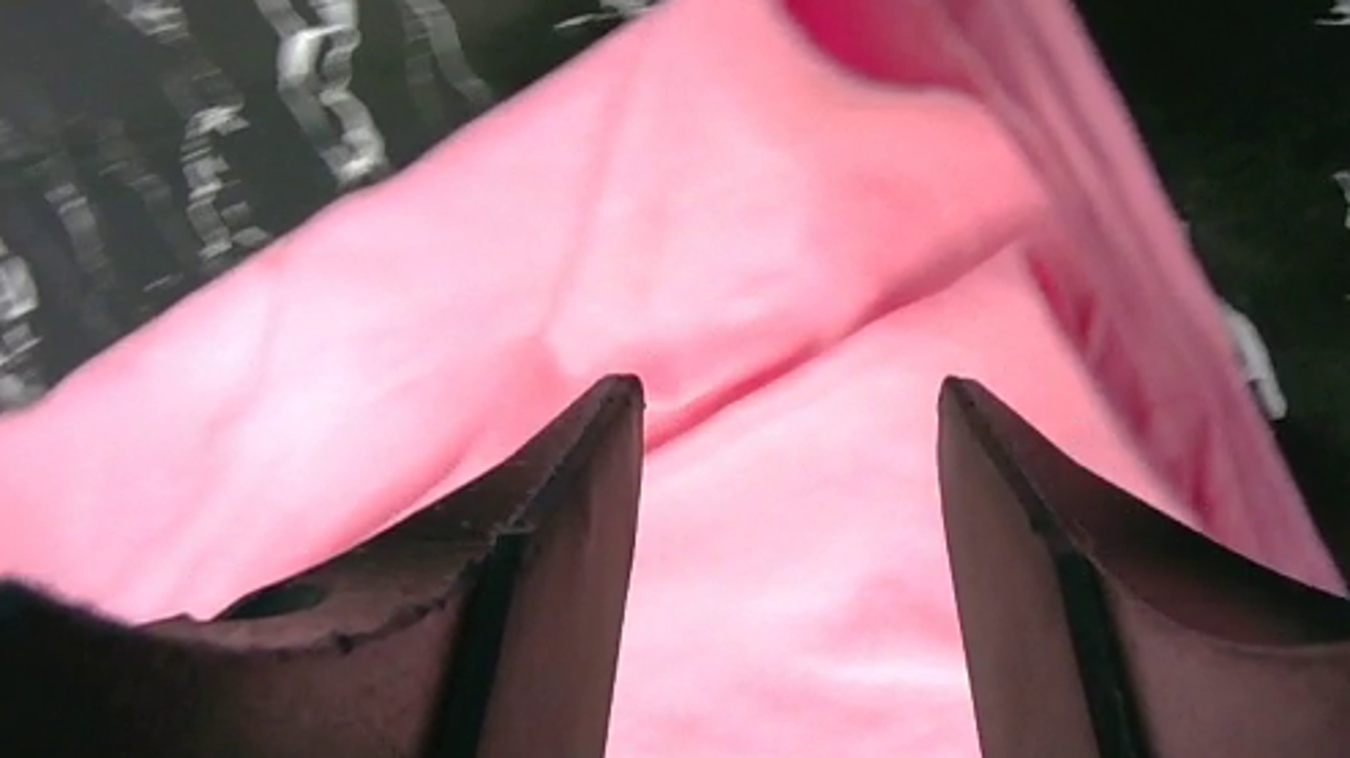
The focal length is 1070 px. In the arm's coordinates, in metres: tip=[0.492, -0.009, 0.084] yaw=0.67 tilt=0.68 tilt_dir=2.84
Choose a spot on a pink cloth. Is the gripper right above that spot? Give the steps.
Pink cloth: pixel (852, 178)
Going straight down, the gripper lands at: (937, 255)
Gap right in the picture ≈ -0.017 m
Gap up in the picture ≈ 0.014 m
Picture right, in the arm's axes = (cos(yaw), sin(yaw)) = (cos(0.67), sin(0.67)) = (0.784, 0.621)
Picture up, in the arm's axes = (-sin(yaw), cos(yaw)) = (-0.621, 0.784)
Move = gap right × picture right + gap up × picture up = -0.017 × (0.784, 0.621) + 0.014 × (-0.621, 0.784) = (-0.022, 0.000) m
Goal = tip + move = (0.492, -0.009) + (-0.022, 0.000) = (0.470, -0.009) m
Length of the move = √((-0.022)² + 0.000²) = 0.022 m
Lined up (within 0.02 m)? 0.022 ≥ 0.02, so no
